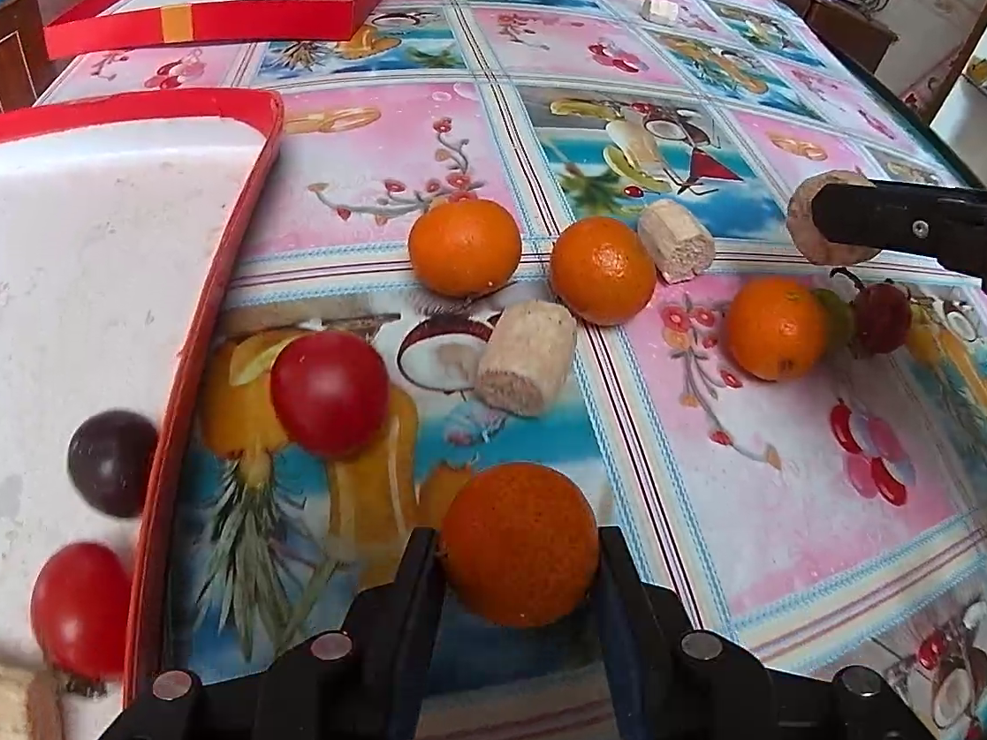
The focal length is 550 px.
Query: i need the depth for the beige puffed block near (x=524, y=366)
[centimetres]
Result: 13.9
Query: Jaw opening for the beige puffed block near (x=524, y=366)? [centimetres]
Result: 2.3
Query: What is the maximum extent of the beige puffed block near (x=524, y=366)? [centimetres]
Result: 3.2
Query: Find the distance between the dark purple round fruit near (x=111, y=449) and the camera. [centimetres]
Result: 10.5
